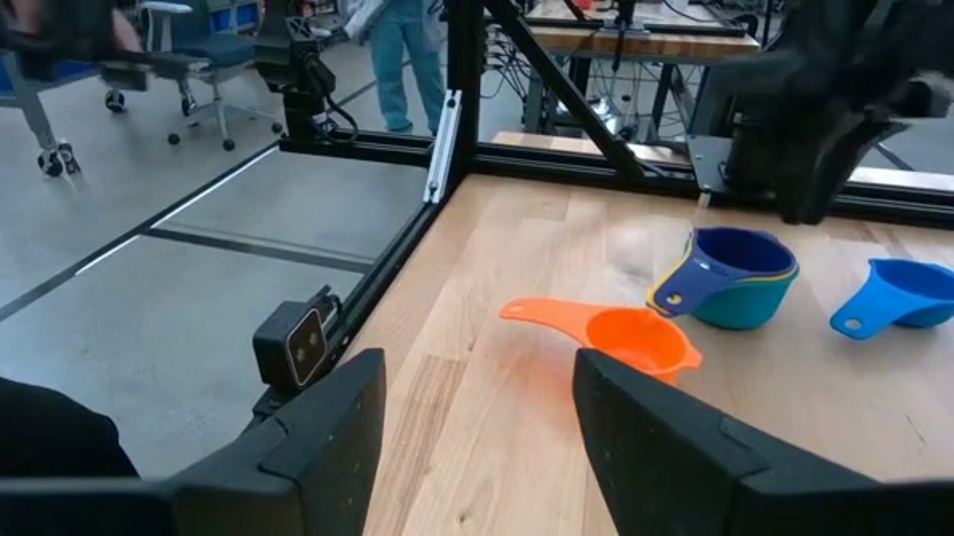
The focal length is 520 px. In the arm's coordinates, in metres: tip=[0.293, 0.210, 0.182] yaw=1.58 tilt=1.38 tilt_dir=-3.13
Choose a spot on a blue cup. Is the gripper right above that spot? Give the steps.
Blue cup: pixel (734, 273)
Where the gripper would land: below the picture
Offset right in the picture ≈ 0.212 m
Offset up in the picture ≈ 0.264 m
Picture right, in the arm's axes = (cos(yaw), sin(yaw)) = (cos(1.58), sin(1.58)) = (-0.009, 1.000)
Picture up, in the arm's axes = (-sin(yaw), cos(yaw)) = (-1.000, -0.009)
Move = offset right × picture right + offset up × picture up = 0.212 × (-0.009, 1.000) + 0.264 × (-1.000, -0.009) = (-0.266, 0.210) m
Goal = tip + move = (0.293, 0.210) + (-0.266, 0.210) = (0.027, 0.420) m
Length of the move = √((-0.266)² + 0.210²) = 0.339 m
Lined up (within 0.02 m)? 0.339 ≥ 0.02, so no
